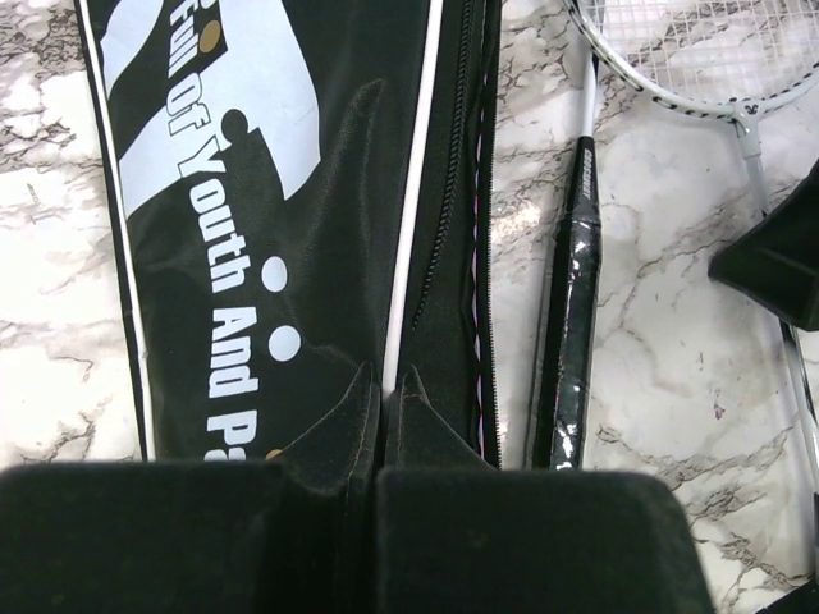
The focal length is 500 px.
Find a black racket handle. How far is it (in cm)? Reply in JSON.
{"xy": [558, 416], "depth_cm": 23.3}
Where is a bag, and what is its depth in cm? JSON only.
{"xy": [274, 156], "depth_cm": 17.6}
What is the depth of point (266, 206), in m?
0.177
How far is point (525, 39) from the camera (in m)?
0.270
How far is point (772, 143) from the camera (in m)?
0.294
